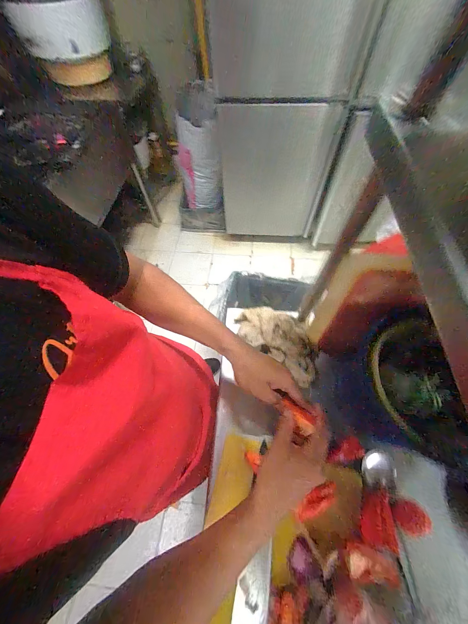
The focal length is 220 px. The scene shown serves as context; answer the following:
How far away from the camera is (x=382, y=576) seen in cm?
31.3

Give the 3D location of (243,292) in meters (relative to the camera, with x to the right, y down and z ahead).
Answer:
(0.039, -0.082, 0.935)

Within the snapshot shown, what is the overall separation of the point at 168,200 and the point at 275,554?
70.86 inches

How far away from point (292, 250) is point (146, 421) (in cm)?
156.4

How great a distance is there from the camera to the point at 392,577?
0.311 meters

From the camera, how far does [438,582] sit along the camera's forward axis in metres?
0.311

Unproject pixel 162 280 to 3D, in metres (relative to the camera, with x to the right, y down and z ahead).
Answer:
(-0.111, -0.050, 0.349)

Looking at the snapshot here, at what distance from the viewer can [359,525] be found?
350mm

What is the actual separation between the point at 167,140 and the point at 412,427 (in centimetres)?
165.3

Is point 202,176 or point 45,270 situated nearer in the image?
point 45,270

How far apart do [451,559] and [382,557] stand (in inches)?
4.00

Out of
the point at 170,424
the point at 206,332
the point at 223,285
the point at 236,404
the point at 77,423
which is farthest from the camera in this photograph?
the point at 223,285

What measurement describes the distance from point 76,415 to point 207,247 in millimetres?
1551

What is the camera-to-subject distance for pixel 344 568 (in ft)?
1.048

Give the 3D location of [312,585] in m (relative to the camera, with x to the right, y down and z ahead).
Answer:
(0.111, 0.385, 0.315)

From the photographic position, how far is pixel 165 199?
1616 mm

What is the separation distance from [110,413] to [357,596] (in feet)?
1.359

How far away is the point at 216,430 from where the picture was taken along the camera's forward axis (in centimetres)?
42.5

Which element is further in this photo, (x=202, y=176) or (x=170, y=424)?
(x=202, y=176)

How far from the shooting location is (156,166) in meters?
1.465

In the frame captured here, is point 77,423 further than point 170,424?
No

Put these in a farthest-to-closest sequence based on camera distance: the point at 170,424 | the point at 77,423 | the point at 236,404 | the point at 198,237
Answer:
the point at 198,237
the point at 236,404
the point at 170,424
the point at 77,423

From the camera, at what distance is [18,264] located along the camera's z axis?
6.18 inches
